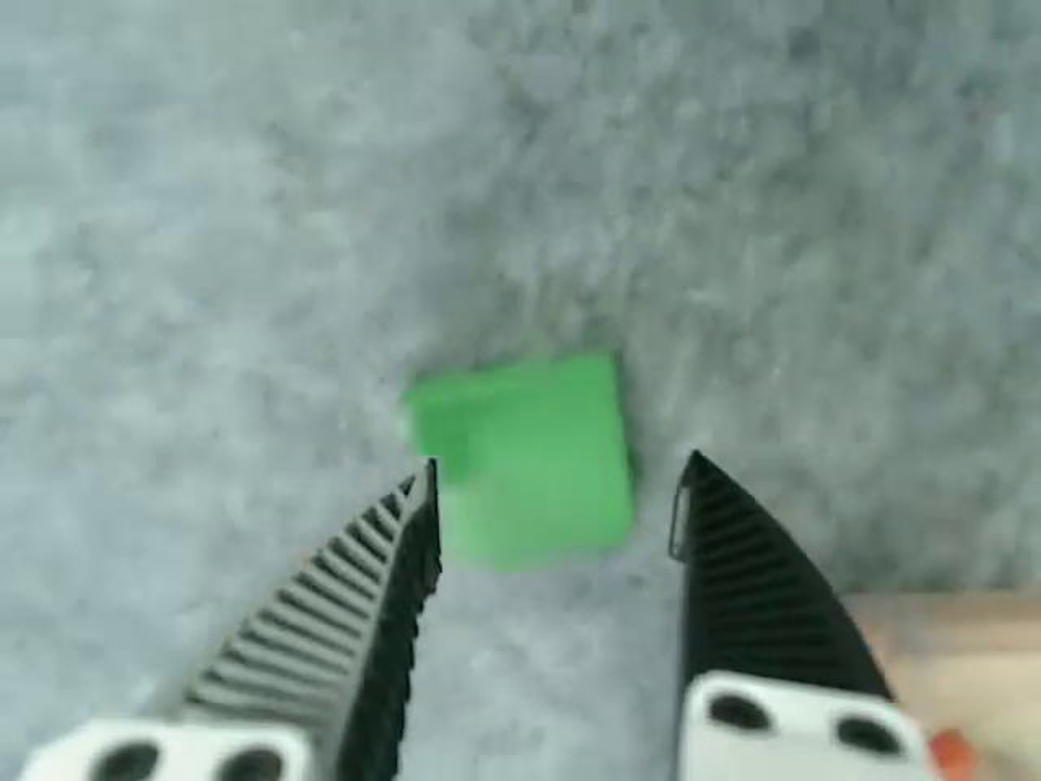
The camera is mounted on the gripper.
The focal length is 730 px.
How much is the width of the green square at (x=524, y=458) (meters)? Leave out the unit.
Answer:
0.033
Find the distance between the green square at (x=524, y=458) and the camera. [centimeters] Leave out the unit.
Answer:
12.7
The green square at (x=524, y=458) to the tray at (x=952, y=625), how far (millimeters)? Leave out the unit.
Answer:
93
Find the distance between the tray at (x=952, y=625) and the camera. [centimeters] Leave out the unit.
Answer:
14.6
